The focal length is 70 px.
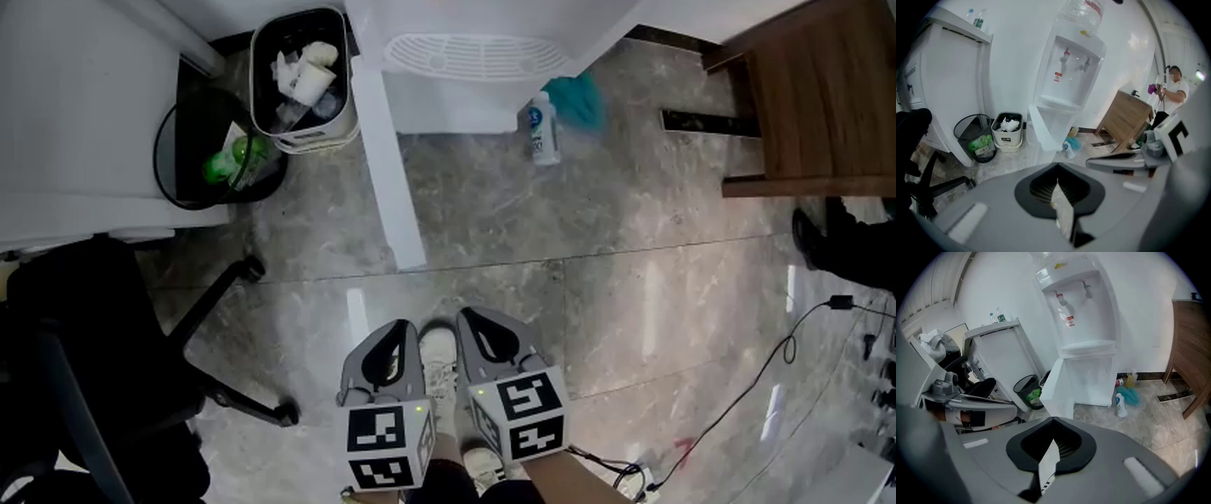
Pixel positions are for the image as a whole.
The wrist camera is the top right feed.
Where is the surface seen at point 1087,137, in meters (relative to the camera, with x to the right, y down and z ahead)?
(0.447, 0.159, 0.959)

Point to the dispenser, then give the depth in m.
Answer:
(1070, 69), 0.310 m

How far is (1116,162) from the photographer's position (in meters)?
0.080

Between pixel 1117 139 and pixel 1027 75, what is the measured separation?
3.729 feet

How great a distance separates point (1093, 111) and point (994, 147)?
1060 mm

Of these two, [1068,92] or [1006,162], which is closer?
[1068,92]

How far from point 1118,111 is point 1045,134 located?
3.267 ft

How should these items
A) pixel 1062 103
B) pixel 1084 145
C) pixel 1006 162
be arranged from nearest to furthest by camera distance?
pixel 1062 103 < pixel 1006 162 < pixel 1084 145

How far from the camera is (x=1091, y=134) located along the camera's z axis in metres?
1.054

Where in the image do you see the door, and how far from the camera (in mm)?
(1041, 130), 227 mm

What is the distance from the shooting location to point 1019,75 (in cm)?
44.4

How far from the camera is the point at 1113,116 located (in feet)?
2.646

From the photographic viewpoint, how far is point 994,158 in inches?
16.93

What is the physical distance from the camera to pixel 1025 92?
20.81 inches

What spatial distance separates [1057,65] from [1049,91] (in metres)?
0.136

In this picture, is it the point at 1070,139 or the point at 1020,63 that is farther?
the point at 1070,139

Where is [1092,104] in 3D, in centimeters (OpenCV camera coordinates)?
(43.2, -24.2, 77.1)

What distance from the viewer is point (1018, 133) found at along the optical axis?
0.438m

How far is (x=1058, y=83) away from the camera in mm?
343
